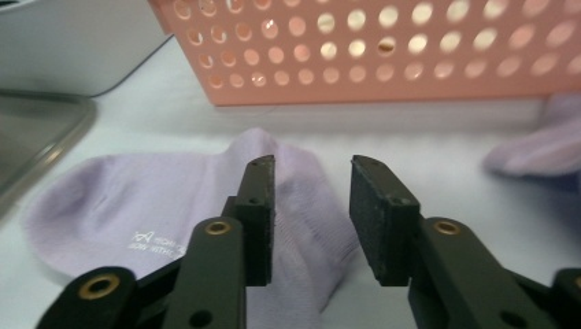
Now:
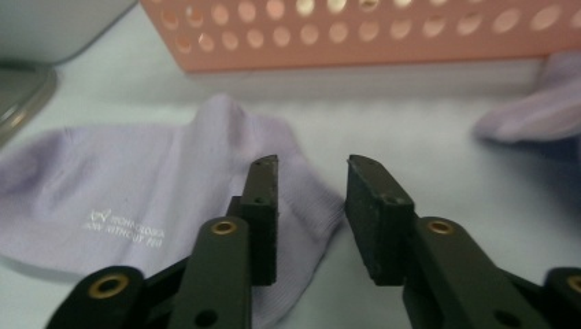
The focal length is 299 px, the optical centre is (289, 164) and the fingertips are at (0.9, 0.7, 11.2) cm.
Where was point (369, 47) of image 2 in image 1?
[385, 86]
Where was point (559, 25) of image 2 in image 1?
[557, 70]
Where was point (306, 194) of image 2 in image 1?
[328, 222]
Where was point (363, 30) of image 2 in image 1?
[380, 72]
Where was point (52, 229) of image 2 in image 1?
[100, 248]
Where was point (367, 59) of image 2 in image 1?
[383, 97]
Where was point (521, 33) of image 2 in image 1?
[523, 77]
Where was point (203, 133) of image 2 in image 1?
[236, 163]
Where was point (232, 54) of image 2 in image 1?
[259, 91]
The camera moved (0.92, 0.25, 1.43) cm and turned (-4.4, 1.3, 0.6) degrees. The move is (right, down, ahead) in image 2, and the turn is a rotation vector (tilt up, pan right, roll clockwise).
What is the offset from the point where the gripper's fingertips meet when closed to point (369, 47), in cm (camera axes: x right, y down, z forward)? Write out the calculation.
Same point in image 1: (385, 86)
Lens distortion: small
With the camera's turn undone = (385, 86) rotated by (4.4, -1.3, -0.6) degrees = (379, 61)
Parallax in y = 61 - 47 = 14 px
Pixels from centre = 61 - 164 = -103 px
Depth = (focal length × move down - pixels from centre × move ahead) / parallax = (299 × 0.25 - (-103) × 1.43) / 14 = (74.75 - (-147.29)) / 14 = 222.04 / 14 = 15.9 cm
Right of the camera = (x - centre x) × depth / focal length = (369 - 289) × 15.9 / 299 = 4.3 cm
Down from the camera = (y - centre y) × depth / focal length = (47 - 164) × 15.9 / 299 = -6.2 cm
From the fingertips = (right, down, depth) - fingertips = (4.3, -6.2, 15.9) - (0.9, 0.7, 11.2) = (3.4, -6.9, 4.7) cm
Between the fingers? no
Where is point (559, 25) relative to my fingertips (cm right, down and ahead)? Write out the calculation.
Same point in image 1: (557, 70)
Lens distortion: small
With the camera's turn undone = (557, 70) rotated by (4.4, -1.3, -0.6) degrees = (551, 43)
Parallax in y = 43 - 25 = 18 px
Pixels from centre = 43 - 164 = -121 px
Depth = (focal length × move down - pixels from centre × move ahead) / parallax = (299 × 0.25 - (-121) × 1.43) / 18 = (74.75 - (-173.03)) / 18 = 247.78 / 18 = 13.8 cm
Right of the camera = (x - centre x) × depth / focal length = (559 - 289) × 13.8 / 299 = 12.5 cm
Down from the camera = (y - centre y) × depth / focal length = (25 - 164) × 13.8 / 299 = -6.4 cm
From the fingertips = (right, down, depth) - fingertips = (12.5, -6.4, 13.8) - (0.9, 0.7, 11.2) = (11.6, -7.1, 2.6) cm
Between the fingers? no
